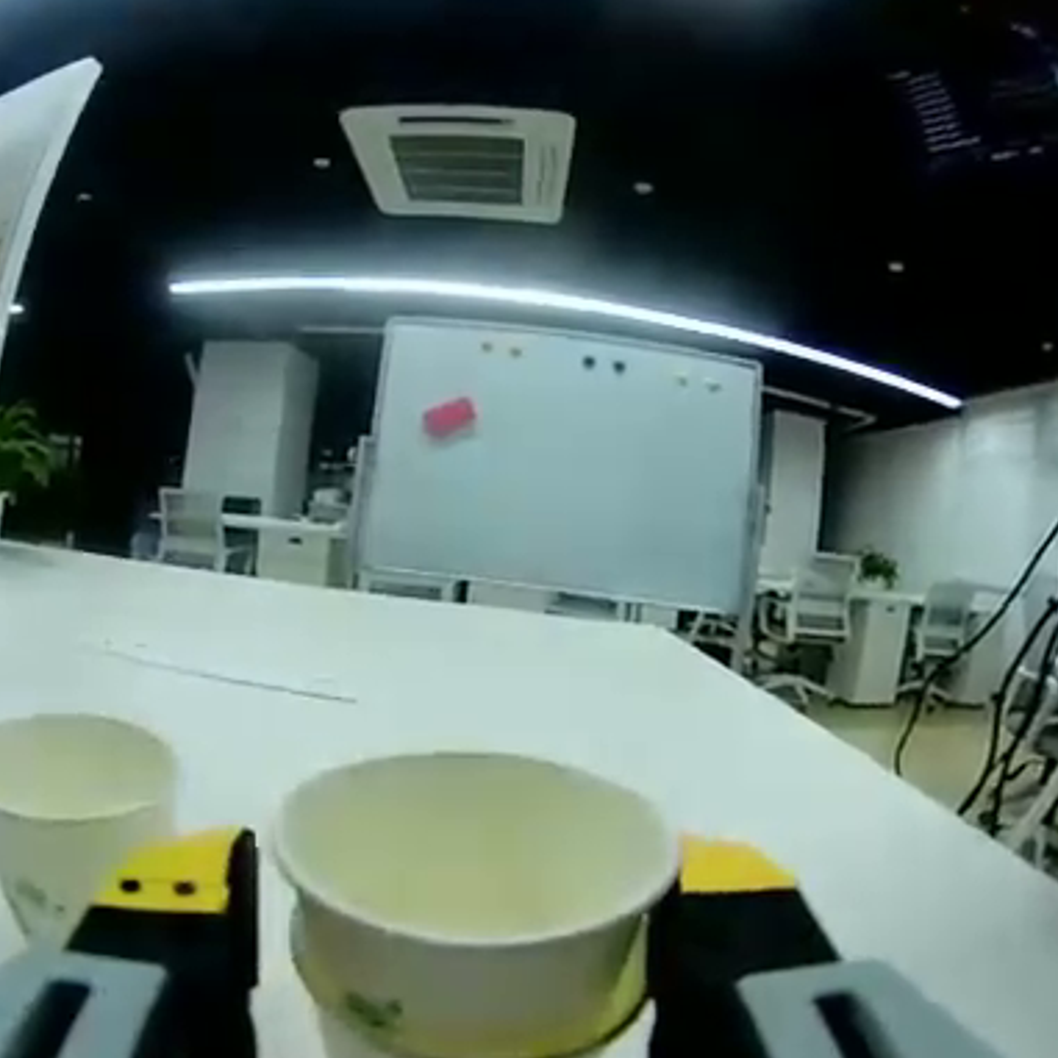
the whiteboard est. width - 586 millimeters
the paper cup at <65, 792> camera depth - 140 millimeters
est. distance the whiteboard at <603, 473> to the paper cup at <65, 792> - 1235 millimeters
